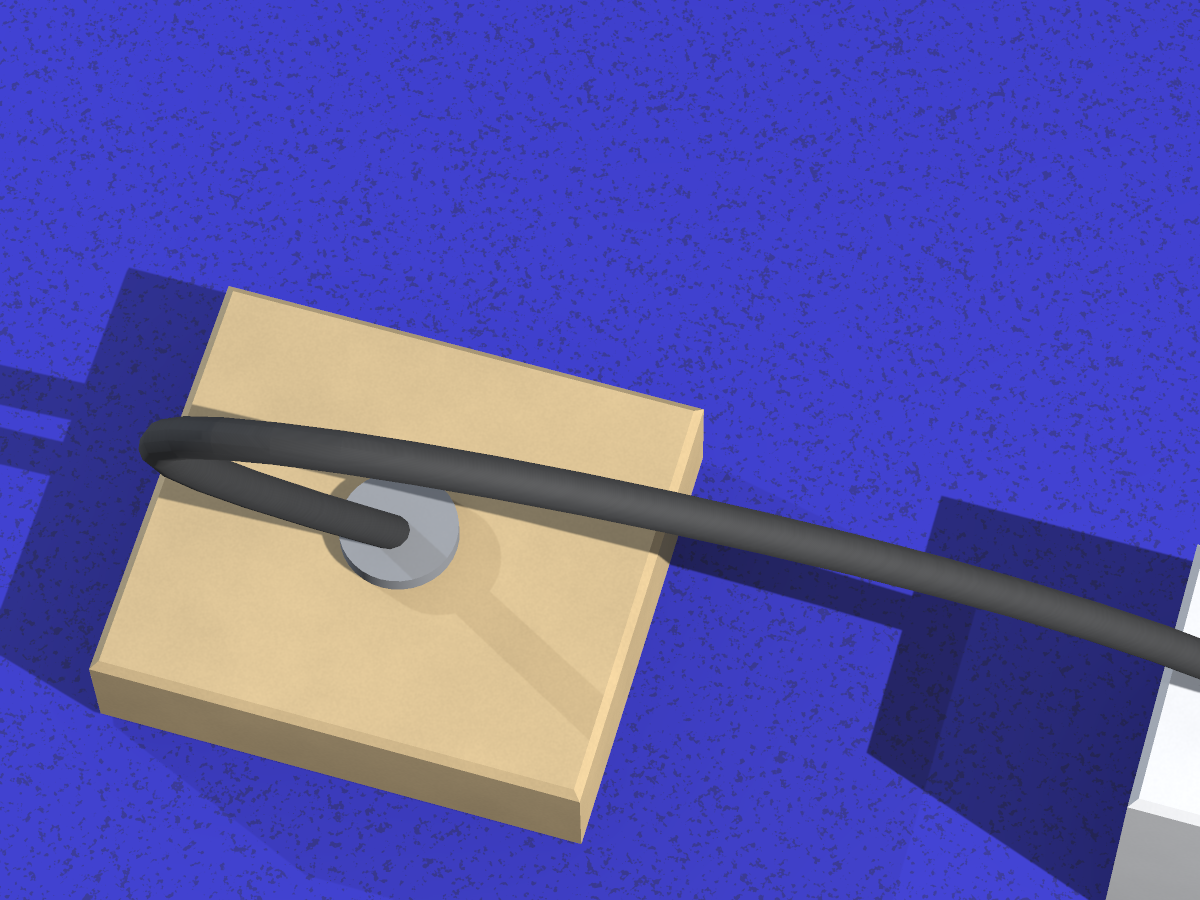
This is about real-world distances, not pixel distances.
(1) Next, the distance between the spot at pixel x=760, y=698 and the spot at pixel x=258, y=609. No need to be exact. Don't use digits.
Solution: thirteen centimetres
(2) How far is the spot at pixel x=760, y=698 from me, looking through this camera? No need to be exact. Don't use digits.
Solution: one hundred twenty-four centimetres
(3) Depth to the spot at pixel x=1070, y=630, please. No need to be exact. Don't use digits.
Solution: one hundred nine centimetres
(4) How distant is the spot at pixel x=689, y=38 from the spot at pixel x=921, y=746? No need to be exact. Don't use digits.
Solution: twenty-one centimetres
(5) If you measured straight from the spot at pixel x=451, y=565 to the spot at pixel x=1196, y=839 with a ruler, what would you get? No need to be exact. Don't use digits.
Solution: nineteen centimetres
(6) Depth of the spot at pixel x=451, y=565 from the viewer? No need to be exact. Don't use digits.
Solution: one hundred twenty-two centimetres
